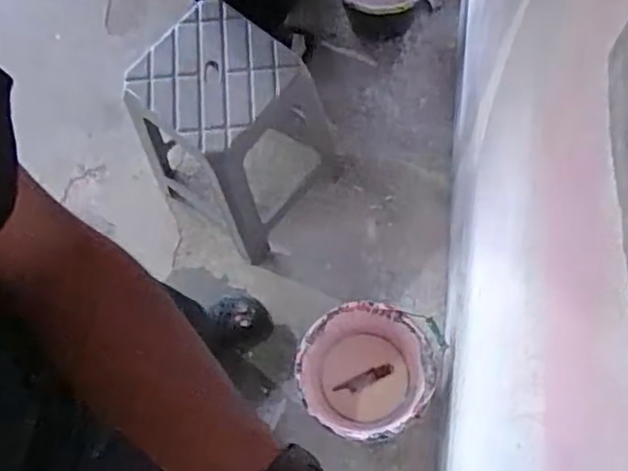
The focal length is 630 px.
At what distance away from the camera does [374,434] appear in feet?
4.084

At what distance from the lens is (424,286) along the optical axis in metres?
1.519

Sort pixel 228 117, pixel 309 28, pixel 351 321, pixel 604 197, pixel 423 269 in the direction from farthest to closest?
pixel 309 28 → pixel 423 269 → pixel 351 321 → pixel 228 117 → pixel 604 197

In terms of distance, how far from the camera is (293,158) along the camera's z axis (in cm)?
165.0

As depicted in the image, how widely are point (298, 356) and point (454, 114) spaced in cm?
76.8

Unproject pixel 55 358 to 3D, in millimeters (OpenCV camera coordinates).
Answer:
(-188, 90, 461)

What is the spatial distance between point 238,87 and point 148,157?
0.486 m

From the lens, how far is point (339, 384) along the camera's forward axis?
4.690ft

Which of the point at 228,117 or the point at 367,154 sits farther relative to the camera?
the point at 367,154

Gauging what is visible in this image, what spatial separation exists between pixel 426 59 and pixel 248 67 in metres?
0.679

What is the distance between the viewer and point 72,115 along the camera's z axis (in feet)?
5.618

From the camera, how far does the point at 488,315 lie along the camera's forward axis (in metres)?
1.155

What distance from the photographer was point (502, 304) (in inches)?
44.83

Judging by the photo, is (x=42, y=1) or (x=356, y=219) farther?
(x=42, y=1)

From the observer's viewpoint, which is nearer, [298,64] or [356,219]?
[298,64]

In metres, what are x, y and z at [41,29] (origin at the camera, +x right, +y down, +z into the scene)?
(-0.763, -0.576, 1.838)

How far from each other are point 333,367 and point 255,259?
326mm

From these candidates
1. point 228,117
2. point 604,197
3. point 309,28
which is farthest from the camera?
point 309,28

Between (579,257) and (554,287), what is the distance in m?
0.072

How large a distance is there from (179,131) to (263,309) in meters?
0.510

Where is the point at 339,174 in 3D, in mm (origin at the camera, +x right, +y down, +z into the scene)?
(68, -155, 1633)

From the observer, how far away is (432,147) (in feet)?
5.284

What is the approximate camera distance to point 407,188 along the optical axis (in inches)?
63.32
